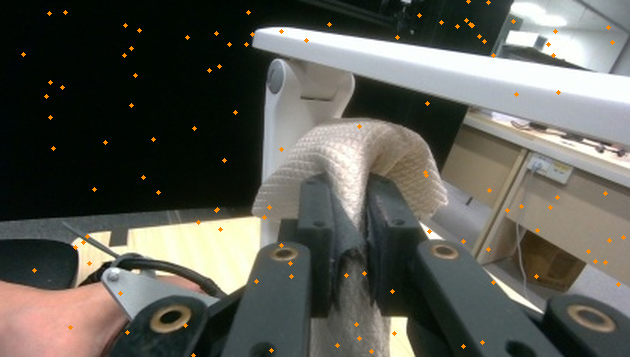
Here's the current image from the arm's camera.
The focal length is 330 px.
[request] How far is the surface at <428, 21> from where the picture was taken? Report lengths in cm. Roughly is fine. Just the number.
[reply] 112
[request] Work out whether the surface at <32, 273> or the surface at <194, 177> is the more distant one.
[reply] surface at <194, 177>
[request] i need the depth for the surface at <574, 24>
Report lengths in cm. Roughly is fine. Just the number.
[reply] 341
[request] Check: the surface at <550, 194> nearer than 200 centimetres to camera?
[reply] yes
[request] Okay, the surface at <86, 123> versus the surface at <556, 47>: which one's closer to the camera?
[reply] surface at <86, 123>
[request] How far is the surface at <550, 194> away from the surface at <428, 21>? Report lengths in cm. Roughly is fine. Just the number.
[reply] 98
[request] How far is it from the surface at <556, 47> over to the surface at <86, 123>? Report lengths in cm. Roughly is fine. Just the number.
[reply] 438
